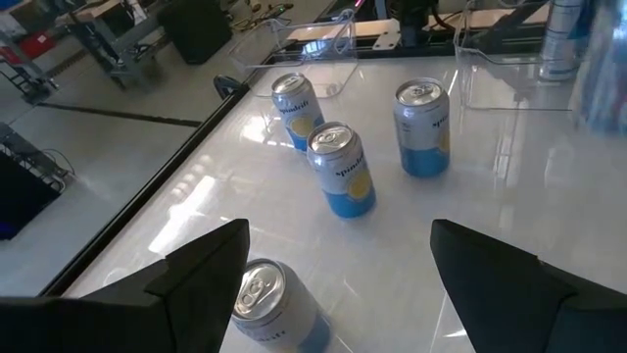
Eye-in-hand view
### Say how much deeper the spot at <539, 182> sits than the spot at <465, 299>.
29.5 cm

### Say how much deeper the spot at <145, 56> sits than the spot at <368, 256>.
305.5 cm

### Say how much deeper the spot at <89, 79> sits than the spot at <59, 219>.
178.9 cm

